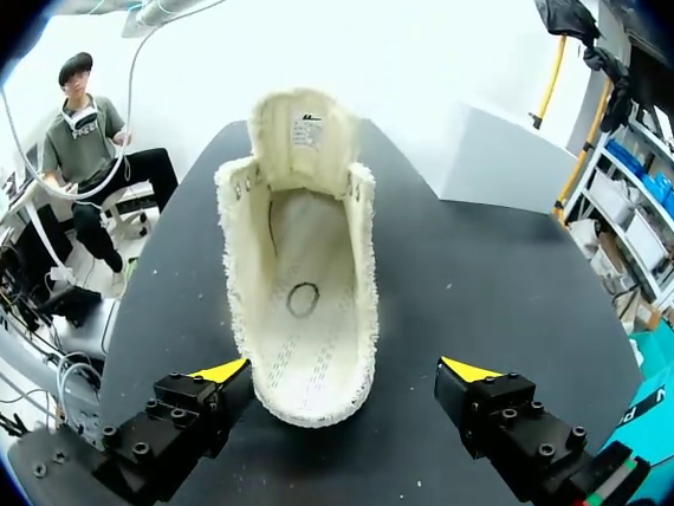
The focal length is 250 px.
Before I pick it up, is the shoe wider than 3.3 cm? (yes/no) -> yes
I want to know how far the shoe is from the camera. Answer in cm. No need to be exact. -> 20 cm
